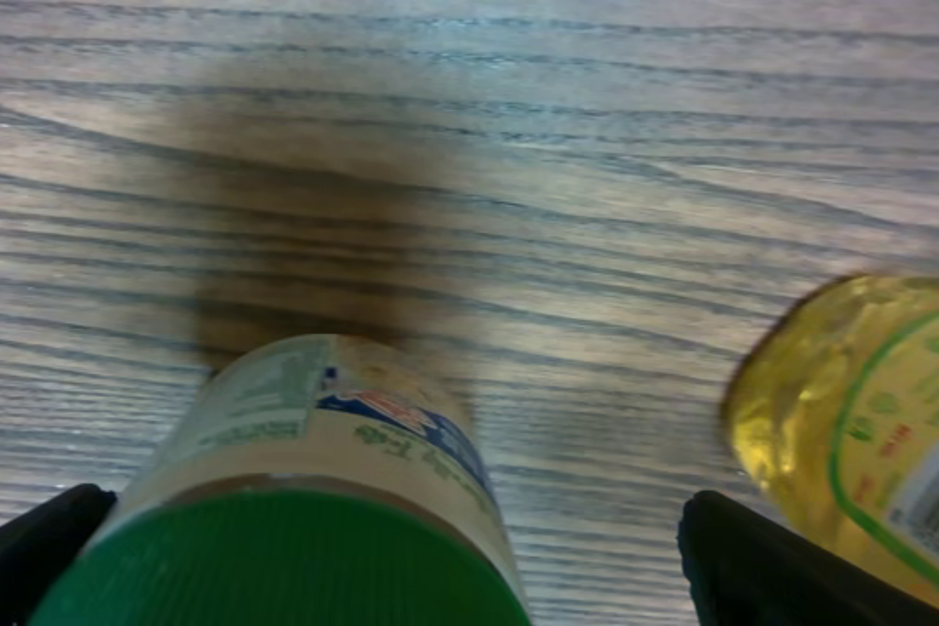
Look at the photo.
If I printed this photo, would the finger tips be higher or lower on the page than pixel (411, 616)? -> higher
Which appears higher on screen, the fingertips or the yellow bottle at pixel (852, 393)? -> the yellow bottle at pixel (852, 393)
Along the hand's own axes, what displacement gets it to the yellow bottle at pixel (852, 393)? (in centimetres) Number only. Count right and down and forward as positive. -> (+8.3, -1.3, +1.8)
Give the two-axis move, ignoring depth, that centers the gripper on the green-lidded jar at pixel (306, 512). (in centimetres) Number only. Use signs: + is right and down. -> (-1.1, -2.4)
